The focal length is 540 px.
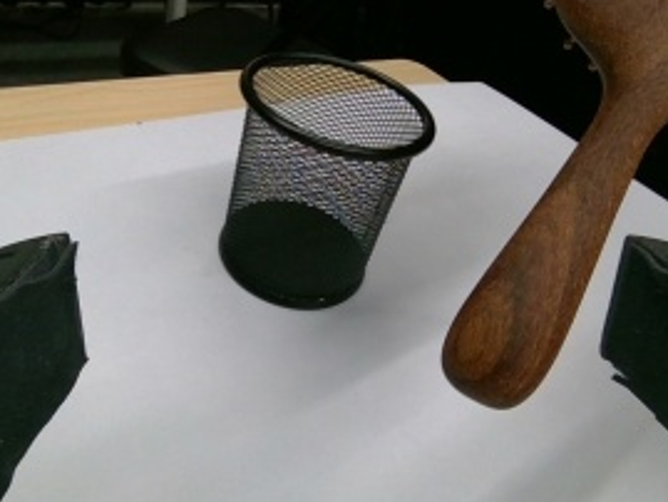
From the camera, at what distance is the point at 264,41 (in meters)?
1.095

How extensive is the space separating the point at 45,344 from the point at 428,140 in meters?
0.189

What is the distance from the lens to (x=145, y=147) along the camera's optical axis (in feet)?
1.130

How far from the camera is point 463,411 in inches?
10.14

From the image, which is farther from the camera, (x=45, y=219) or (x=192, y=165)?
(x=192, y=165)

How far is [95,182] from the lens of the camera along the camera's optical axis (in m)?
0.306

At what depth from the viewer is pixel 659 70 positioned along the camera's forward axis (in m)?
0.158

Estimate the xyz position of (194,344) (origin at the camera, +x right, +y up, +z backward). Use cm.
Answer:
(-6.4, -4.2, -24.3)

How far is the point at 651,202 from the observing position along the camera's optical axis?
488 millimetres

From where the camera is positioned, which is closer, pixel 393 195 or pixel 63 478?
pixel 63 478

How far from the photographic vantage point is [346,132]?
0.286 m

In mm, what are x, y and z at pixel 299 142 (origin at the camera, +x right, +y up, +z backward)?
(-14, 43, -214)

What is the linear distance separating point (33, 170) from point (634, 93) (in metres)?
0.294

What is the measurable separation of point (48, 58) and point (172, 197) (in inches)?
65.51

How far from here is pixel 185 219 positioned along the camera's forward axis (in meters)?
0.302

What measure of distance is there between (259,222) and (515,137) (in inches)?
13.46

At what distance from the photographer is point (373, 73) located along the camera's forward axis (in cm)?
27.4

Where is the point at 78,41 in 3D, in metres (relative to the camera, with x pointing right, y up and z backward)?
(-0.869, 0.712, -1.782)

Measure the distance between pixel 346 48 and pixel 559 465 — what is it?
3.468 ft

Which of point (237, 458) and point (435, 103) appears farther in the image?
point (435, 103)

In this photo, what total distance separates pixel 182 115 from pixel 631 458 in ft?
1.206

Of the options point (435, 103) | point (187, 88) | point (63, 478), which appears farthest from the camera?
point (435, 103)

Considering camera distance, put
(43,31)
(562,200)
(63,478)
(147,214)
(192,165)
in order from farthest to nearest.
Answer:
(43,31)
(192,165)
(147,214)
(63,478)
(562,200)
